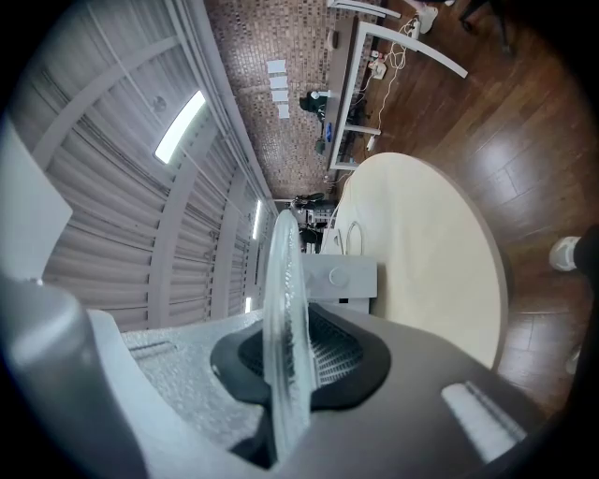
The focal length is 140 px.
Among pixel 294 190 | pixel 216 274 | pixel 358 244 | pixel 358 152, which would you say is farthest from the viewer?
pixel 294 190

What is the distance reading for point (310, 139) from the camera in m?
2.702

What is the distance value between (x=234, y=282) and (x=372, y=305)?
3992 millimetres

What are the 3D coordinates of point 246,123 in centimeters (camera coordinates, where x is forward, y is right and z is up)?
(231.5, -116.2, 227.9)

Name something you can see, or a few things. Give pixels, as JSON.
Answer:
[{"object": "glass turntable plate", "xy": [280, 282]}]

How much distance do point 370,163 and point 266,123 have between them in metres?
2.988

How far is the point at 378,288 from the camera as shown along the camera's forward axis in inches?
11.64

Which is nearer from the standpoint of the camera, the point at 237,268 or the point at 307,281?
the point at 307,281

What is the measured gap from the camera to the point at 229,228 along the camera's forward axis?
2.904m

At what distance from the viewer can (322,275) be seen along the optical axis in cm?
27.9

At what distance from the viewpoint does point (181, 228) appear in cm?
179.9

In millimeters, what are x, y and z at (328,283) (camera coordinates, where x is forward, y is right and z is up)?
(275, 51, -98)

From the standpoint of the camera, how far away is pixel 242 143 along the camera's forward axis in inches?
107.97

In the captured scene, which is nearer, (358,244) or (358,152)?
(358,244)

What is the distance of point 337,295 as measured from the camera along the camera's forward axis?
0.888 feet

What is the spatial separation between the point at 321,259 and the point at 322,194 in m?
3.459

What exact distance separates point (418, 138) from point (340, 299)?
134.7 centimetres

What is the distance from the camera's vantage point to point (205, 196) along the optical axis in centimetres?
232.5
